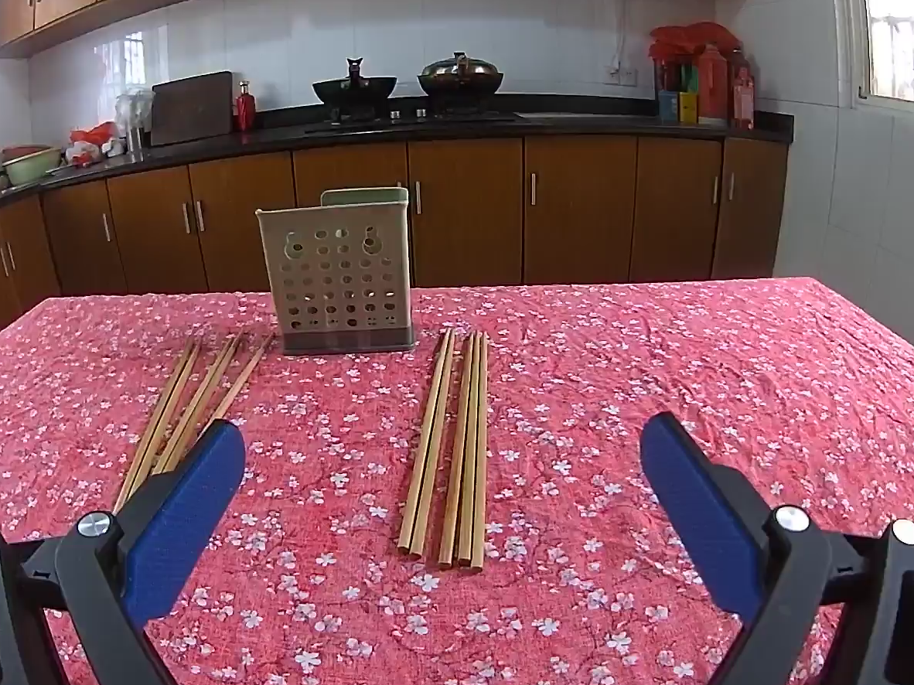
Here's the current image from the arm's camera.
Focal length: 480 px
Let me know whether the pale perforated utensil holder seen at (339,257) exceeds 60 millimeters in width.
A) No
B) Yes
B) Yes
